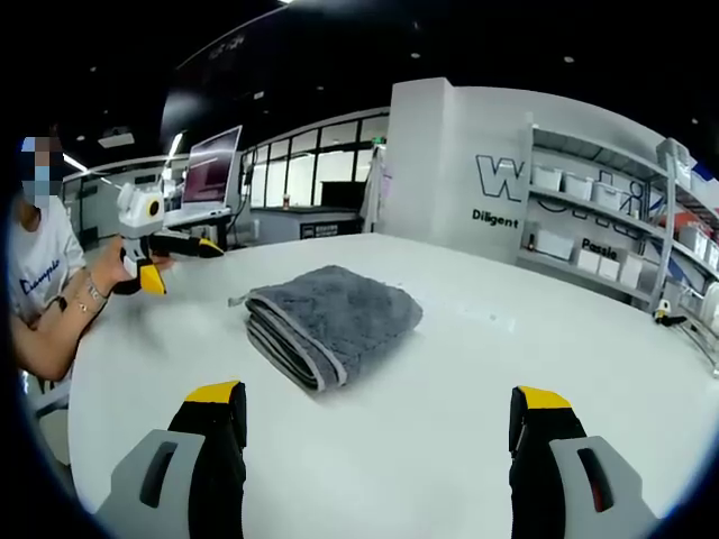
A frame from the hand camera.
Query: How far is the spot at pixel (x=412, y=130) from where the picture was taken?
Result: about 2.32m
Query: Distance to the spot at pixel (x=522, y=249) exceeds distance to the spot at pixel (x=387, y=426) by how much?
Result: about 1.59m
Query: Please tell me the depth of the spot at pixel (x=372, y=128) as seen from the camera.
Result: about 3.25m
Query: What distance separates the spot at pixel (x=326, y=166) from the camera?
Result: about 3.93m
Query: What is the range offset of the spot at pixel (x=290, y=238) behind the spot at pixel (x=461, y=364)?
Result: about 2.05m
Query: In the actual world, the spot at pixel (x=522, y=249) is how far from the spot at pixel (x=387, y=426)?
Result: about 2.10m
